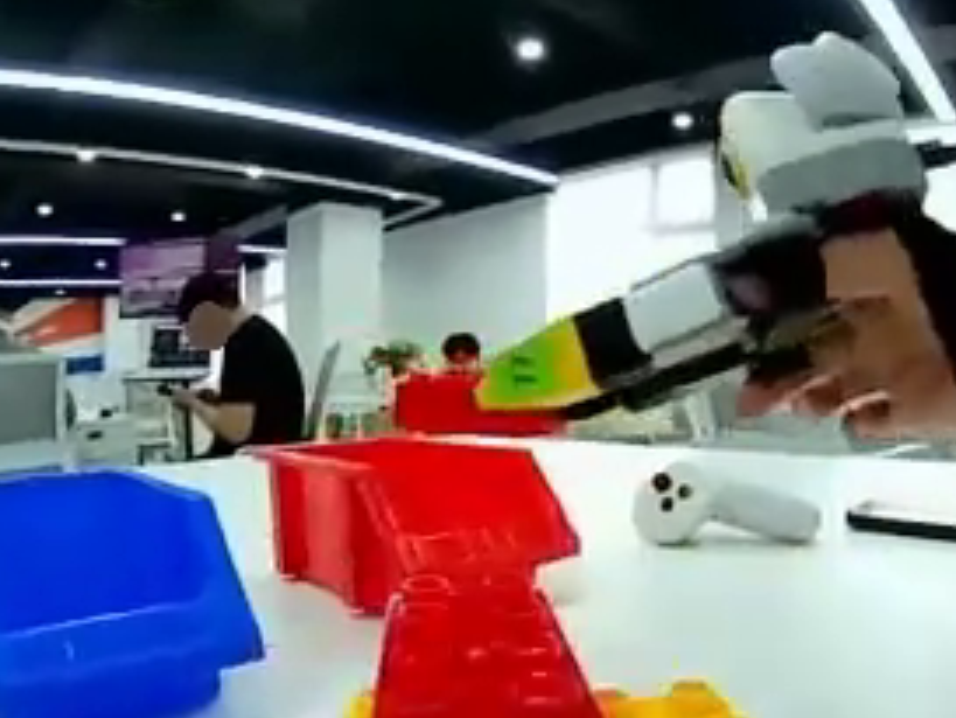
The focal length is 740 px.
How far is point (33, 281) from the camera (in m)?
5.065
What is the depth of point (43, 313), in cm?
515.8
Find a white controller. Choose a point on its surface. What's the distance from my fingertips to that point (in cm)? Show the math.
Where the fingertips would meet: at (540, 708), depth: about 12.4 cm
White controller: at (681, 499), depth: about 50.3 cm
Forward = object depth - fingertip depth = 50.3 - 12.4 = 37.9 cm
Right of the fingertips: about 8.9 cm
Down from the fingertips: about 0.2 cm
Straight-line distance = sqrt(forward^2 + right^2 + down^2) = sqrt(37.9^2 + 8.9^2 + 0.2^2) = 38.9 cm
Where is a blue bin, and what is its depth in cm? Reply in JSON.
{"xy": [50, 667], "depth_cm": 18.6}
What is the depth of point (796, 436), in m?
1.640
